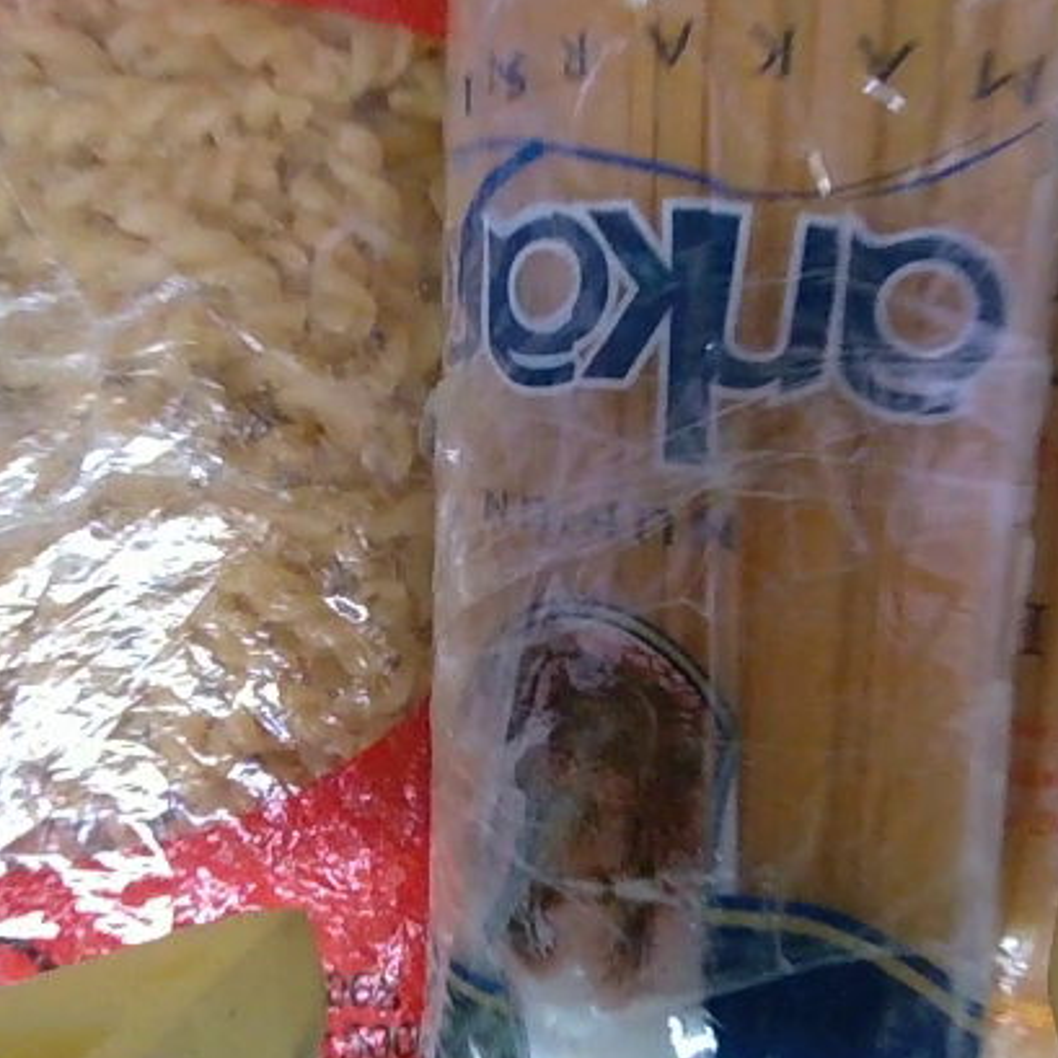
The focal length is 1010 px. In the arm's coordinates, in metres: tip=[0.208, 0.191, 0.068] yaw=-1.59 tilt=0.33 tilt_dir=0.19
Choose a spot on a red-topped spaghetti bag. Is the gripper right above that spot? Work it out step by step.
Red-topped spaghetti bag: at (138, 156)
Going straight down, the gripper lands at: (688, 925)
Gap right in the image ≈ -0.060 m
Gap up in the image ≈ 0.080 m
Image right, in the arm's axes = (cos(yaw), sin(yaw)) = (cos(-1.59), sin(-1.59)) = (-0.019, -1.000)
Image up, in the arm's axes = (-sin(yaw), cos(yaw)) = (1.000, -0.019)
Move = gap right · image right + gap up · image up = -0.060 · (-0.019, -1.000) + 0.080 · (1.000, -0.019) = (0.081, 0.058) m
New position = tip + move = (0.208, 0.191) + (0.081, 0.058) = (0.289, 0.249) m
Length of the move = √(0.081² + 0.058²) = 0.100 m
Lined up (within 0.02 m)? 0.100 ≥ 0.02, so no
